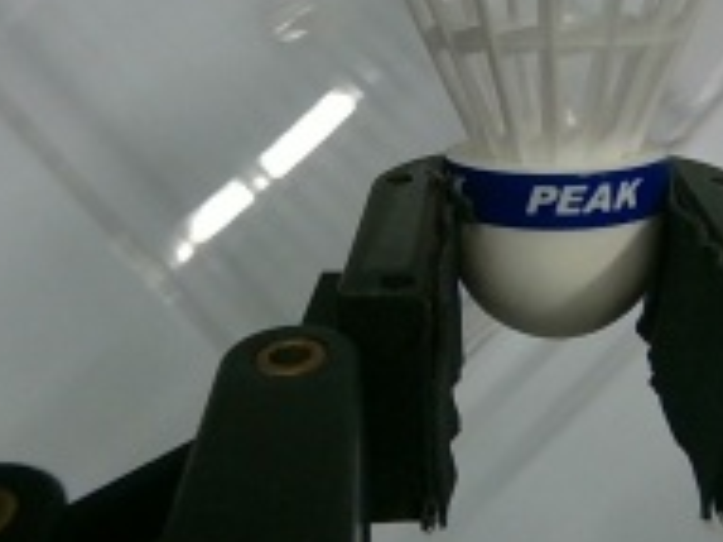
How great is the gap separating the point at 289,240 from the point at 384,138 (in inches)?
1.84

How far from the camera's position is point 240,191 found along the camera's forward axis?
0.283 metres

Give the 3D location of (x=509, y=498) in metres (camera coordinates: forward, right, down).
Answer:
(0.259, 0.047, 0.071)

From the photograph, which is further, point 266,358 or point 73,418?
point 73,418

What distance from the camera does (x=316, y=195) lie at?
27.9 cm

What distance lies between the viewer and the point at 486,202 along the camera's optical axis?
9.3 cm

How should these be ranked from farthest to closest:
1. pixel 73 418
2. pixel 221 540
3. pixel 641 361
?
1. pixel 73 418
2. pixel 641 361
3. pixel 221 540

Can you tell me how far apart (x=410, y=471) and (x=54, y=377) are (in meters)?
0.228

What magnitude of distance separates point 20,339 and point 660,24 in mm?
257

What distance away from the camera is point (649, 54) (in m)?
0.080

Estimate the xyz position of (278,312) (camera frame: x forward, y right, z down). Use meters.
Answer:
(0.276, -0.026, 0.013)

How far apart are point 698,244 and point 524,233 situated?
0.019m

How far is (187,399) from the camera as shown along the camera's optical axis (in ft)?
0.914

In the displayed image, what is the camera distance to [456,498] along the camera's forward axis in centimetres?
26.1

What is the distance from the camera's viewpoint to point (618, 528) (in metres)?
0.253

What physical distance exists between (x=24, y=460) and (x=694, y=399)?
0.249m

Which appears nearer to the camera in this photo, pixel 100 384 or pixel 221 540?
pixel 221 540

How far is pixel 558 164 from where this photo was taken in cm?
8.8

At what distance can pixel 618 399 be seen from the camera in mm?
257

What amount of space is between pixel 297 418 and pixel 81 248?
0.789ft

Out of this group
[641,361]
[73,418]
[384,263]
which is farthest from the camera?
[73,418]

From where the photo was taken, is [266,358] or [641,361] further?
[641,361]

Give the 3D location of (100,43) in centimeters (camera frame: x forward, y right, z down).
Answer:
(29.6, -9.1, -8.0)
